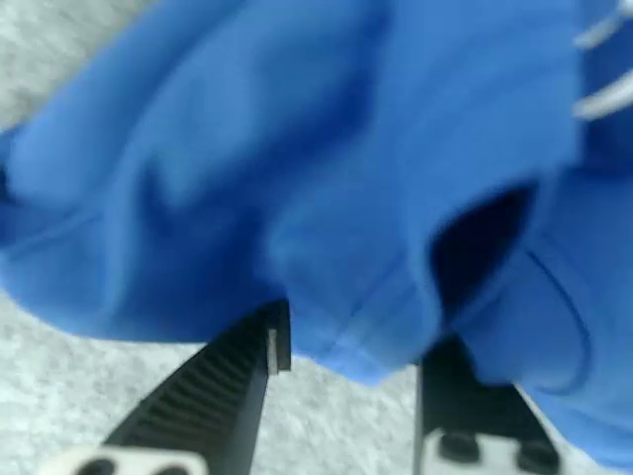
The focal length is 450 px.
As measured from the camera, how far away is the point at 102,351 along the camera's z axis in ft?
0.483

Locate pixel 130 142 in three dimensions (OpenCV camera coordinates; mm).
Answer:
(-45, -23, 108)

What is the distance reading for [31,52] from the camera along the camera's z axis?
11.7cm

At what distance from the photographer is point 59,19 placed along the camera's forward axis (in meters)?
0.113

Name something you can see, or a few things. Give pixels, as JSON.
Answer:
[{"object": "blue shirt", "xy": [326, 198]}]

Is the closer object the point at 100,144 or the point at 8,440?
the point at 100,144

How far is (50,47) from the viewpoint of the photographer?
0.380 ft

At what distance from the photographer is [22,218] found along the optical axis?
0.115 m

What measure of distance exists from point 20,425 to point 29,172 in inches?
4.20

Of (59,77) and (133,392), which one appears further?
(133,392)

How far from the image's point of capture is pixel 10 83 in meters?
0.120

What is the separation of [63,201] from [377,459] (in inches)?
4.83

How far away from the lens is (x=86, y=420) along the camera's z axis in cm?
15.8

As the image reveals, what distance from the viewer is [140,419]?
8.5cm

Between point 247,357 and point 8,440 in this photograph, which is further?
point 8,440

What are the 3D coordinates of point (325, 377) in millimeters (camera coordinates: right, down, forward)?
(4, 44, 140)

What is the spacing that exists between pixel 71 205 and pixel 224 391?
0.062m

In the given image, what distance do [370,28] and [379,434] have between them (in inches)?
4.70
